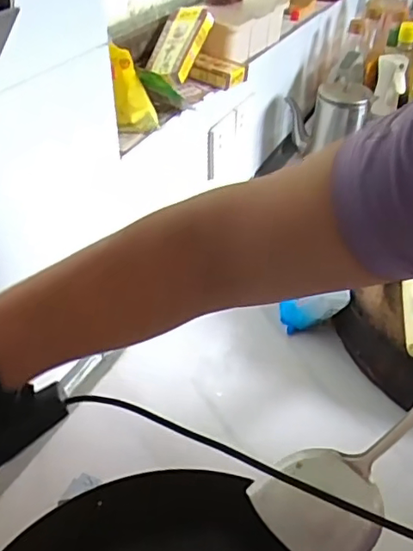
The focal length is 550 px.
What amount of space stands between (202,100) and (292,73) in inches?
15.07

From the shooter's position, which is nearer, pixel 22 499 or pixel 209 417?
pixel 22 499

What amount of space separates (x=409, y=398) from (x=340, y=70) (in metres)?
0.70

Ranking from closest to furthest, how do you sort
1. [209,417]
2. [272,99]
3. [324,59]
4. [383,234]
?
[383,234] → [209,417] → [272,99] → [324,59]

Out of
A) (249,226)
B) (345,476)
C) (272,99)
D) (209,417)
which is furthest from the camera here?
(272,99)

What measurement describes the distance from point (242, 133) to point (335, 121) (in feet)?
0.61

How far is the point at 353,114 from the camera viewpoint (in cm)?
101.7

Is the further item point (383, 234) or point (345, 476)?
point (345, 476)

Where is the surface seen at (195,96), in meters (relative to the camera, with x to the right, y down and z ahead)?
(-0.015, -0.259, 0.805)

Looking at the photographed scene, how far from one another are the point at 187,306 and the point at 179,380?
0.35 metres

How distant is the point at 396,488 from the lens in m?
0.60

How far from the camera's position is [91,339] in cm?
37.5

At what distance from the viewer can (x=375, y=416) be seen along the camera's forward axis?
2.260 feet

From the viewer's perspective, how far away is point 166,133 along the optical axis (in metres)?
0.80

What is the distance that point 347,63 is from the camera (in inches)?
43.84

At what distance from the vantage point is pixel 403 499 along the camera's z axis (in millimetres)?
587

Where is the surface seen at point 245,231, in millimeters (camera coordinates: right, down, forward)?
(24, -27, 334)

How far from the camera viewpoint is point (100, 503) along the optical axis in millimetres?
437

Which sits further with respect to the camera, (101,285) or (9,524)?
(9,524)

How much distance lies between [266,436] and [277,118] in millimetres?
724

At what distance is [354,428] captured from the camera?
0.68 metres

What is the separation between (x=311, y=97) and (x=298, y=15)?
13.33 inches

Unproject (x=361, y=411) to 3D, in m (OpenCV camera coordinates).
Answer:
(0.199, 0.174, 0.697)
